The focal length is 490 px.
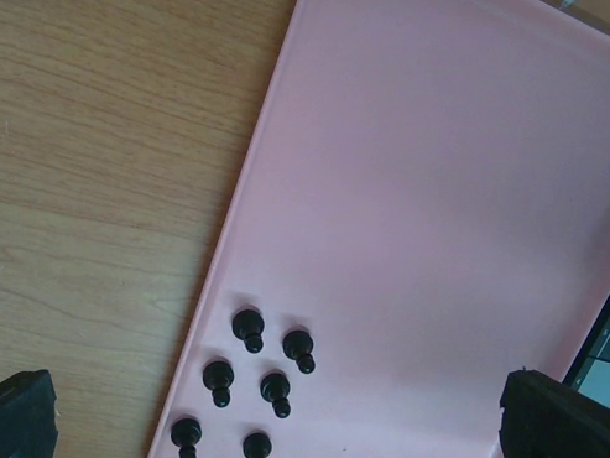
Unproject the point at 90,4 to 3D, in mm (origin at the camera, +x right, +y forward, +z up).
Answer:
(-84, 183, 88)

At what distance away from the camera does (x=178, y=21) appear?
0.633ft

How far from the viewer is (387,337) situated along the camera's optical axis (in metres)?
0.265

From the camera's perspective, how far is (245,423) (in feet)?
0.845

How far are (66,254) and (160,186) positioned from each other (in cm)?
5.2

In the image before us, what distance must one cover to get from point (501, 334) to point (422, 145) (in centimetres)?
12.6

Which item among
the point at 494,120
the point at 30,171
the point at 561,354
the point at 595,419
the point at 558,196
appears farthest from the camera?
the point at 561,354

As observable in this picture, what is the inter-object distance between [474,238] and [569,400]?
7.35 inches

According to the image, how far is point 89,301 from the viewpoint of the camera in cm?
21.8

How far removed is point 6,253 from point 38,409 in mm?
144

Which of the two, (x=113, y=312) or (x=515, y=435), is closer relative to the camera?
(x=515, y=435)

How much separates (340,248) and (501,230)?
90 millimetres

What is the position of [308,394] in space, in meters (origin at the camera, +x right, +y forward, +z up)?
(0.002, 0.263, -0.089)

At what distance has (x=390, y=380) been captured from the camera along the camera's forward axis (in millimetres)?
274

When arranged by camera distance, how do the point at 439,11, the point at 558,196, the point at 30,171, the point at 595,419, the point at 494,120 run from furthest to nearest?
the point at 558,196, the point at 494,120, the point at 439,11, the point at 30,171, the point at 595,419

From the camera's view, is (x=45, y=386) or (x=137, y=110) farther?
(x=137, y=110)

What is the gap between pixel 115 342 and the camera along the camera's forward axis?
22.8 centimetres

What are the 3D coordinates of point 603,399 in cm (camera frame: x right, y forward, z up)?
(18.1, 30.4, -10.4)

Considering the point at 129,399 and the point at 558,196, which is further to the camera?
the point at 558,196

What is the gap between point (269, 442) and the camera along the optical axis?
26.3 centimetres

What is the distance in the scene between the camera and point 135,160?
20.5 centimetres

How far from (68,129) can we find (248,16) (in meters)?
0.088

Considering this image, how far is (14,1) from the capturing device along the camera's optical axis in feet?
0.575
